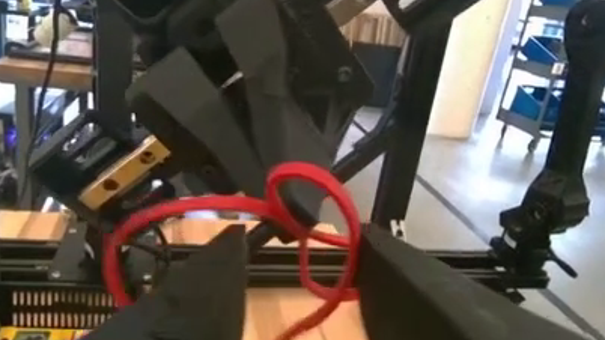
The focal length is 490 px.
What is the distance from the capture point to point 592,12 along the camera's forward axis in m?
0.63

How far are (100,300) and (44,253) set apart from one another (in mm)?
148

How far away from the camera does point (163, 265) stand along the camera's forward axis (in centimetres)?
61.8

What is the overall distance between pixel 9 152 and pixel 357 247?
2536mm

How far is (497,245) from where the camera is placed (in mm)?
782

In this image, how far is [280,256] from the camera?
0.69 meters

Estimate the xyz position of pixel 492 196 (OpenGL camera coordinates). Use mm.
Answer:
(1262, -174, -3370)

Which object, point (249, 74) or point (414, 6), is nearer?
point (249, 74)

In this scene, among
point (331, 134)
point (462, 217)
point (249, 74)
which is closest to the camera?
point (249, 74)

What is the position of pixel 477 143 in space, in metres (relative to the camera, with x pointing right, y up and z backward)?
(1.599, 0.244, -4.617)

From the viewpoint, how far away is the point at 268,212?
117mm

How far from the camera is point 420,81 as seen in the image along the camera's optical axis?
58.3cm

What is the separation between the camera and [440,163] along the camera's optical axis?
387.4cm

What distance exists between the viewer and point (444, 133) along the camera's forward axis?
4397mm

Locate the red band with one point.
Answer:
(295, 223)

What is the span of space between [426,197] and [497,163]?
3.956ft

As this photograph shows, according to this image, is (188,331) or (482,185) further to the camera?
(482,185)

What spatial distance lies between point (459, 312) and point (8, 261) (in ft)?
2.13
